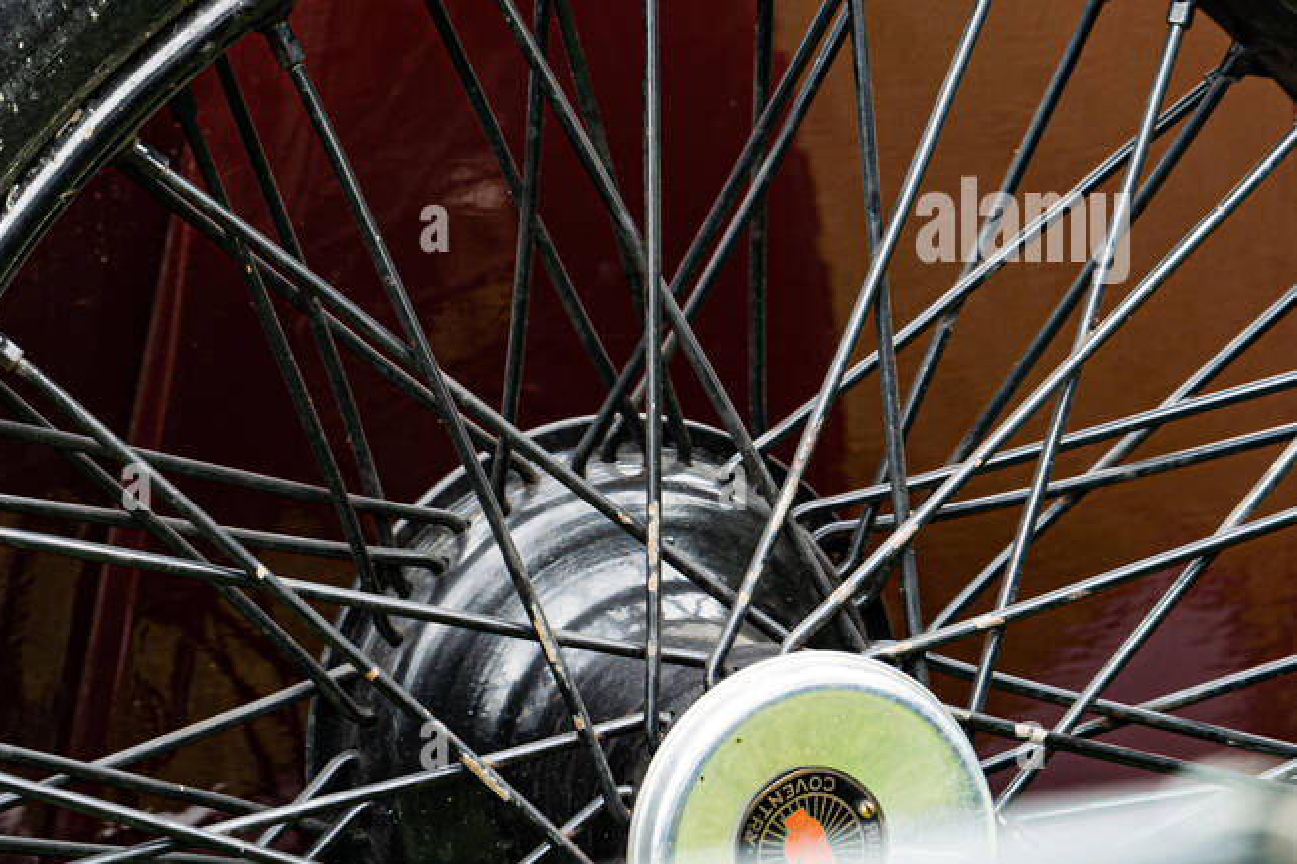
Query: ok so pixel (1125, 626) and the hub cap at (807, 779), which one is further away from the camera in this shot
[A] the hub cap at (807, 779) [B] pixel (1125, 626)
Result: B
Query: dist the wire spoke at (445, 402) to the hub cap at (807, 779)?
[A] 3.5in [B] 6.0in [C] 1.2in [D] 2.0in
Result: B
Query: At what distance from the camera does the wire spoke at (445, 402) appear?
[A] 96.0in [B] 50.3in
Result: B
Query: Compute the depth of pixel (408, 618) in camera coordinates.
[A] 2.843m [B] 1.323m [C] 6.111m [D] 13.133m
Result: B
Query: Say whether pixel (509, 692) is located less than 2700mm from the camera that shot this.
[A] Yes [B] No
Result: A
